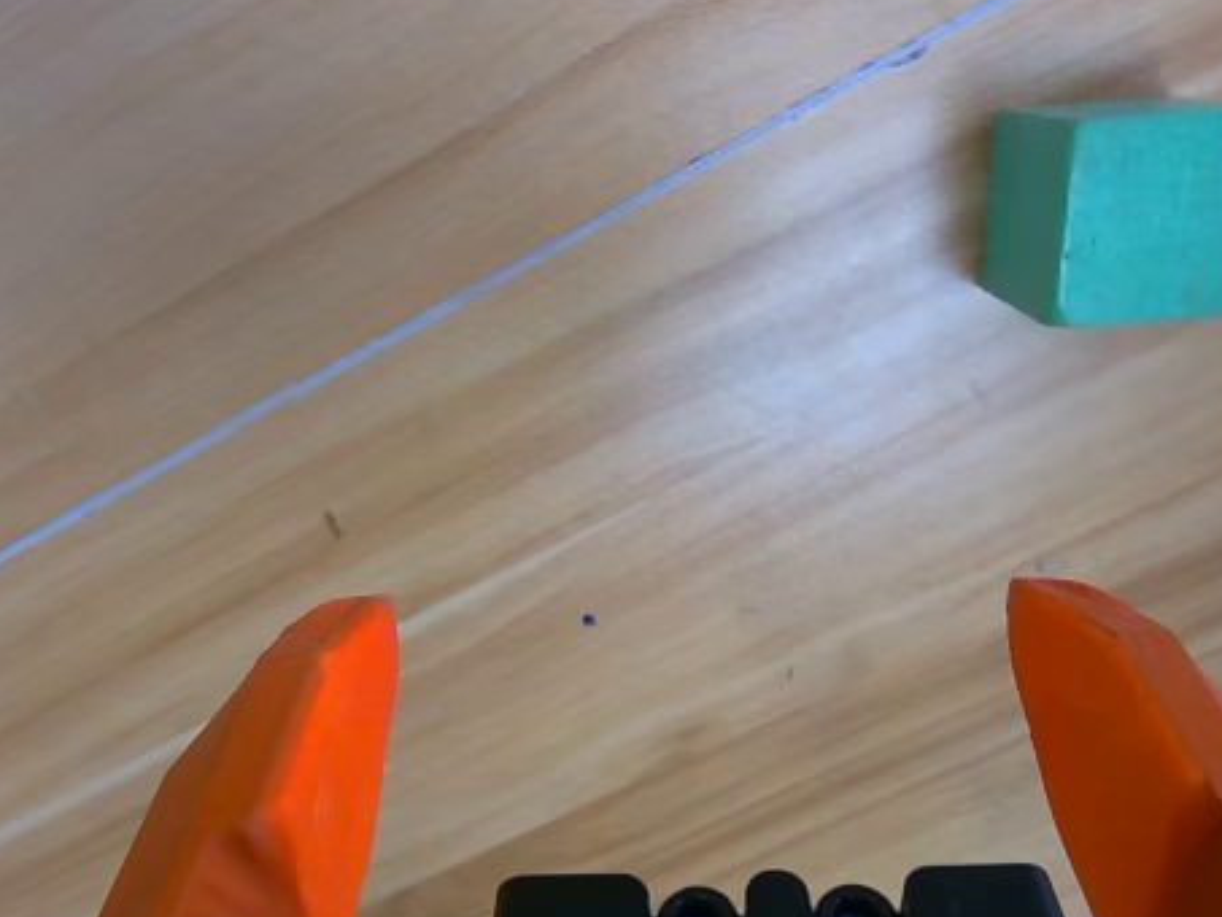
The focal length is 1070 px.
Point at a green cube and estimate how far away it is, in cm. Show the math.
Pixel: (1123, 203)
Opposite edges: (1127, 103), (1127, 322)
Span in the image = 322 - 103 = 219 px
True span ≈ 4.1 cm
Depth = focal length * true span / span in the image = 1070 * 4.1 / 219 = 20.0 cm
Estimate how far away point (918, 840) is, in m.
0.327
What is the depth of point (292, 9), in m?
0.216
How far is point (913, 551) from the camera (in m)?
0.282
